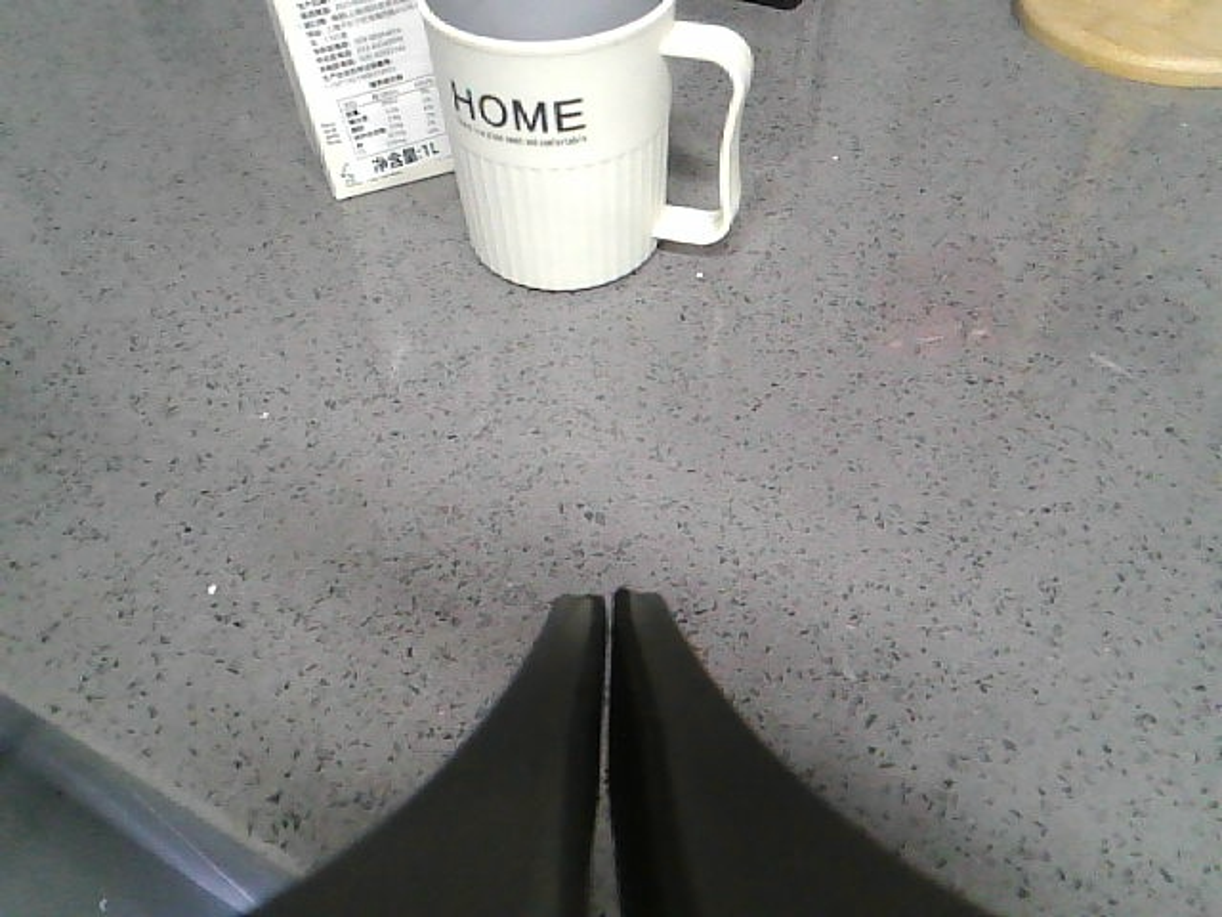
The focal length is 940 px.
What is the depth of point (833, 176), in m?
0.39
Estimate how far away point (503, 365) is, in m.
0.32
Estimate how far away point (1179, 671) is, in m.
0.24
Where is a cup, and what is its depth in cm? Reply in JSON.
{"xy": [554, 86], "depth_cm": 28.1}
